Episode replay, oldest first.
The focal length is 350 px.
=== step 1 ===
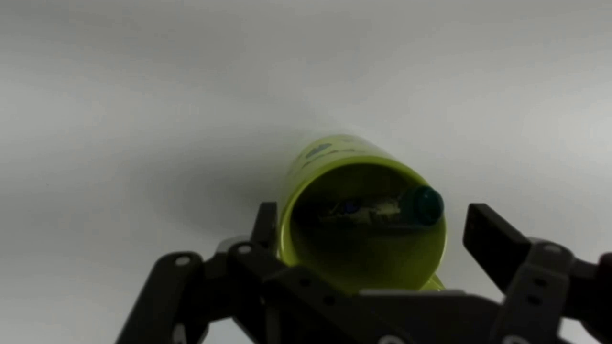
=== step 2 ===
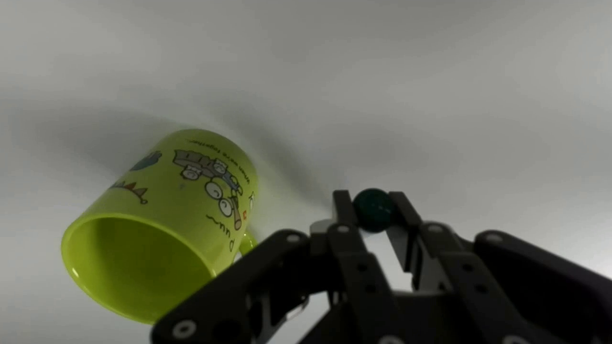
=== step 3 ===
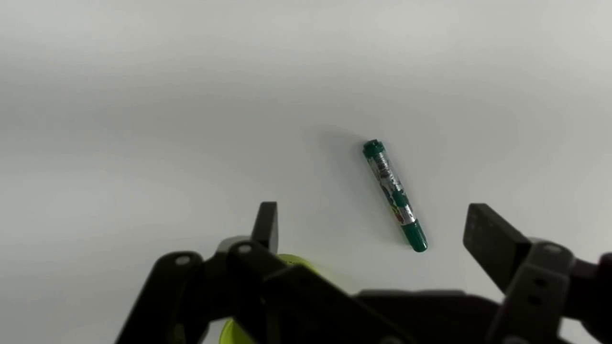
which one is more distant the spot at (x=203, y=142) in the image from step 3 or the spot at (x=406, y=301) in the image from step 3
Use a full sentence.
Checking the spot at (x=203, y=142) in the image from step 3 against the spot at (x=406, y=301) in the image from step 3, the farther from the camera turns out to be the spot at (x=203, y=142) in the image from step 3.

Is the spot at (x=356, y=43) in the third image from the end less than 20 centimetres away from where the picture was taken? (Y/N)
N

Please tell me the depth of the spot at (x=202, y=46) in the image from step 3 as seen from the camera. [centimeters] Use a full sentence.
The camera is separated from the spot at (x=202, y=46) in the image from step 3 by 32.2 centimetres.

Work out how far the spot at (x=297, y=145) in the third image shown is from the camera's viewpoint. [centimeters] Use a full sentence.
The photo places the spot at (x=297, y=145) in the third image shown at a depth of 33.7 centimetres.

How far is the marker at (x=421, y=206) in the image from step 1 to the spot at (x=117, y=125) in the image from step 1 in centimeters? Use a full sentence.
A string stretched from the marker at (x=421, y=206) in the image from step 1 to the spot at (x=117, y=125) in the image from step 1 would measure 21.1 centimetres.

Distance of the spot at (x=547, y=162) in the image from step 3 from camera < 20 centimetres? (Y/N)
N

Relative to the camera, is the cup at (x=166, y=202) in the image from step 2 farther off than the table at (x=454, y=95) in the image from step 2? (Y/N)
N

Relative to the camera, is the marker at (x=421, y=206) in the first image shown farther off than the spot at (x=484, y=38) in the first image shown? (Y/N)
N

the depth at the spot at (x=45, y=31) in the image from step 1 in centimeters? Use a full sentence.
From the look of it, the spot at (x=45, y=31) in the image from step 1 is 23.1 centimetres from the camera.

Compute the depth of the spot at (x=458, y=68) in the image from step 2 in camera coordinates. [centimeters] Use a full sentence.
Along the camera's viewing axis, the spot at (x=458, y=68) in the image from step 2 is 19.9 centimetres out.

